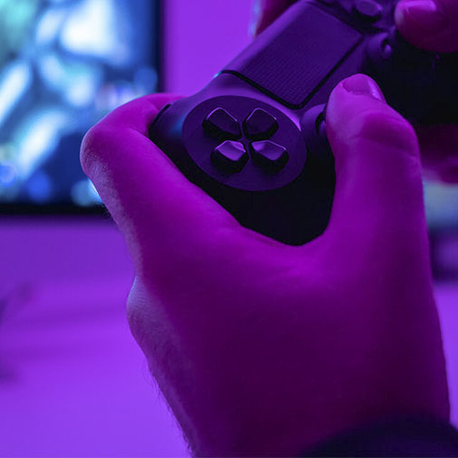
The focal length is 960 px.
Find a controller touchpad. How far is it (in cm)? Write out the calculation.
Position in the image: (297, 55)
Edges: (249, 81), (348, 26)
Span in pixels = sqrt((348 - 249)^2 + (81 - 26)^2) = 113 px
Physical span ≈ 4.6 cm
Depth = focal length * physical span / span in pixels = 960 * 4.6 / 113 = 39.1 cm
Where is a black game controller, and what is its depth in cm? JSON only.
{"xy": [292, 95], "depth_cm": 37.0}
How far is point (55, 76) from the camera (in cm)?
54.5
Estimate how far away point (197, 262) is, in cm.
28.9
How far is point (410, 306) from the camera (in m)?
0.283
